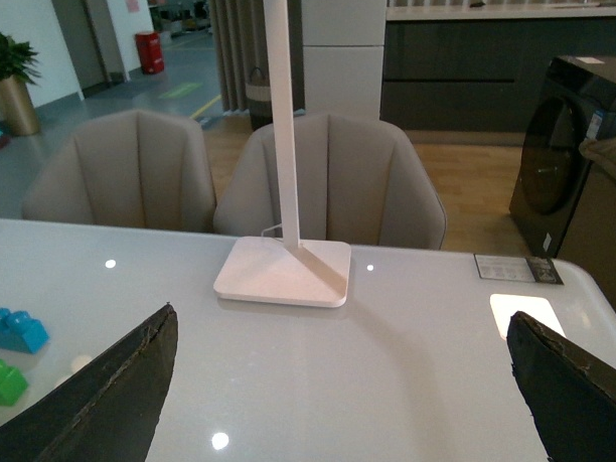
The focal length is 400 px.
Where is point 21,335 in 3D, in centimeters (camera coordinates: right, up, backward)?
(-39.0, -14.3, -54.0)

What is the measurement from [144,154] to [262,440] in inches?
31.14

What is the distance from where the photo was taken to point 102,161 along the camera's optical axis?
3.306ft

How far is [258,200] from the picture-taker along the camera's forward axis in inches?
36.01

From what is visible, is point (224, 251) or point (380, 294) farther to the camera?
point (224, 251)

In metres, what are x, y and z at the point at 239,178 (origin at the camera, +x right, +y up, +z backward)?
(-0.155, 0.118, -0.904)

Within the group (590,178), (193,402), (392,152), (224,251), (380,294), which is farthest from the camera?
(590,178)

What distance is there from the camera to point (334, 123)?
921mm

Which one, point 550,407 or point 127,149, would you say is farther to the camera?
point 127,149

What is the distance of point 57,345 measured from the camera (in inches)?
22.42

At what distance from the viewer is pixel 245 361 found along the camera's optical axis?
560 millimetres

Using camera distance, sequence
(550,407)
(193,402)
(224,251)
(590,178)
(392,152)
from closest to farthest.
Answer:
(550,407) → (193,402) → (224,251) → (392,152) → (590,178)

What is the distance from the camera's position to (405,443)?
456mm

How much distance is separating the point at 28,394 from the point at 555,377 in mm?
606

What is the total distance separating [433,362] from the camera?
55.0cm

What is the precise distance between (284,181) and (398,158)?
1.127ft

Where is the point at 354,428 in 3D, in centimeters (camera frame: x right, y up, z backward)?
(5.6, -23.6, -47.4)

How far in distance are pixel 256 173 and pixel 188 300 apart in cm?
35.0

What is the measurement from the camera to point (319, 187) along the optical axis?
0.965m

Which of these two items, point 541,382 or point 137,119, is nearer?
point 541,382

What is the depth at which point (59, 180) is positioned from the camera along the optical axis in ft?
3.189

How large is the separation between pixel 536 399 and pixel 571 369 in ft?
0.047

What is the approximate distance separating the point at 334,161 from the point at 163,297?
48.9 centimetres
